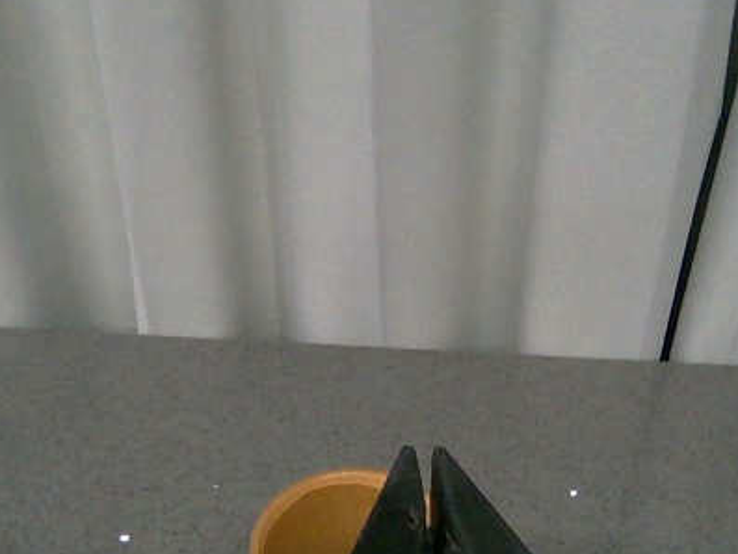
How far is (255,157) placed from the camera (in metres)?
0.600

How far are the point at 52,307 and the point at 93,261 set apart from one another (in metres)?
0.066

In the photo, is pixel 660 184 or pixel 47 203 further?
pixel 47 203

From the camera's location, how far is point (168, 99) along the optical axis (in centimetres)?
54.4

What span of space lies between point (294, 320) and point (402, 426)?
16.1cm

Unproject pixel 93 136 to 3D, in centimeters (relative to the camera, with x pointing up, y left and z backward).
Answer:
(11.4, 22.4, -59.8)

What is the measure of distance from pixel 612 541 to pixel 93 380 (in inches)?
16.08

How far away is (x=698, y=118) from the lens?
1.744ft

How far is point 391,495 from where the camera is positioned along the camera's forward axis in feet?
0.284

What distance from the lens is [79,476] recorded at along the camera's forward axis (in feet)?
1.620

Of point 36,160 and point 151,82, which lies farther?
point 36,160

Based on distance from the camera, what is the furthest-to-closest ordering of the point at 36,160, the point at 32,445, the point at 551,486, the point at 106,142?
1. the point at 36,160
2. the point at 106,142
3. the point at 32,445
4. the point at 551,486

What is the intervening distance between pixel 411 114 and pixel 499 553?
48.4 centimetres

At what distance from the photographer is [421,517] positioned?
8.3cm

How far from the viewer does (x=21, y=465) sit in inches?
19.83

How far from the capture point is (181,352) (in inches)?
24.88

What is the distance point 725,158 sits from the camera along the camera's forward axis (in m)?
0.559

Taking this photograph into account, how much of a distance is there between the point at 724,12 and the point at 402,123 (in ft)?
0.736

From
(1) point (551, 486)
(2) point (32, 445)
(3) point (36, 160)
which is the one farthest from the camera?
(3) point (36, 160)

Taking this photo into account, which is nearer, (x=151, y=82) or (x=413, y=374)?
(x=151, y=82)

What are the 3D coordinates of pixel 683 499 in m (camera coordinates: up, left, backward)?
(-0.144, -0.203, -0.480)

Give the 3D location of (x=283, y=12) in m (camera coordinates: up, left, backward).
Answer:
(0.184, 0.060, -0.517)

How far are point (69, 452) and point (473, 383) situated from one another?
1.014 feet
